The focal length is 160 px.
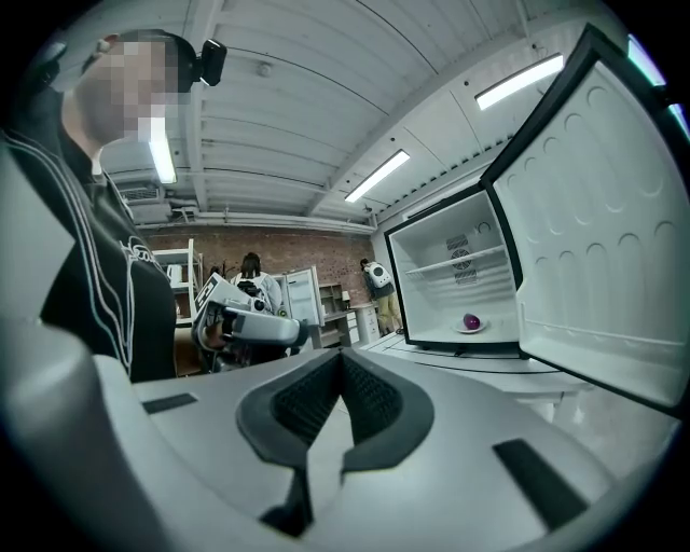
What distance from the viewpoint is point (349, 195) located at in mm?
2531

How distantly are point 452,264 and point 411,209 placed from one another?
11.426 feet

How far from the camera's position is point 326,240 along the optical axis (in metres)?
3.732

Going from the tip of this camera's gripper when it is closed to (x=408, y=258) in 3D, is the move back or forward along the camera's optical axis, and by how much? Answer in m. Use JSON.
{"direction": "forward", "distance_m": 0.559}

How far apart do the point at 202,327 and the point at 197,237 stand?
3.171 meters

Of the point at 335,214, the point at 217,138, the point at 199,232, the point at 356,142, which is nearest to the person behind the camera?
the point at 217,138

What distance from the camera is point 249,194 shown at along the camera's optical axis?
2419mm

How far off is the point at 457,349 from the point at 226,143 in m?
2.659

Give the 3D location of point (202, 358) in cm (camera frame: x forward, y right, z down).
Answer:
(15.1, -17.9, 11.2)

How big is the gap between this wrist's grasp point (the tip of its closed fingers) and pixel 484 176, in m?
0.503

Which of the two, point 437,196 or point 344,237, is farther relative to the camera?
point 344,237

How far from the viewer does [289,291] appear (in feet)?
7.588

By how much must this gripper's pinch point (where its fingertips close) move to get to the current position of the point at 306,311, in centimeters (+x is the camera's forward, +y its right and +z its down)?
(206.7, -51.1, 51.7)

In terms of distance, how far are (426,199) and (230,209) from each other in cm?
407.2

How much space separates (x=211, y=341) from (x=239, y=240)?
3.092m

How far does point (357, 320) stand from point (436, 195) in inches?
123.94

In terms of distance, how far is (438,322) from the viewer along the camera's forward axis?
67.2 cm

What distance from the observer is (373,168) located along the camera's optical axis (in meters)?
2.462

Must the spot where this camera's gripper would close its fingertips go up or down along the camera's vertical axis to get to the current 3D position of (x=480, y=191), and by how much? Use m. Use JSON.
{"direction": "up", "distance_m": 0.276}

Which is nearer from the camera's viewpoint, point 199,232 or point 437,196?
point 199,232

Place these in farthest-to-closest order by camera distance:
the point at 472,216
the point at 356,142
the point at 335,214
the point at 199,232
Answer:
the point at 335,214 → the point at 199,232 → the point at 356,142 → the point at 472,216

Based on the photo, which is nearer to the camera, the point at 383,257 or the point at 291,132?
the point at 291,132

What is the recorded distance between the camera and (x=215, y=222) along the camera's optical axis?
2223 millimetres

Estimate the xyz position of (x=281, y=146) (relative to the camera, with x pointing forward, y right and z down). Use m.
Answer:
(1.698, -0.789, -1.564)

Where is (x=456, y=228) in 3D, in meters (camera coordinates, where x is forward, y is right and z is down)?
(0.585, 0.463, -0.172)

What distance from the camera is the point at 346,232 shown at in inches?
163.21

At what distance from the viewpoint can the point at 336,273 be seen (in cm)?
369.5
